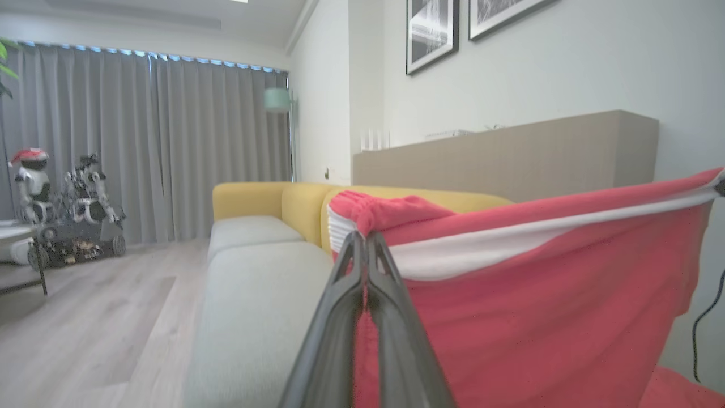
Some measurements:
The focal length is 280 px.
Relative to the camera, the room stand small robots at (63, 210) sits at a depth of 2.44 metres.
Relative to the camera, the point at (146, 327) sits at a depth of 1.33 metres.
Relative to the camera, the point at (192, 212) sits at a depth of 3.25 metres.
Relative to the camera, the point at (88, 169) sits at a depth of 2.50 metres.
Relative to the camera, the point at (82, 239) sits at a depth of 2.38 metres.
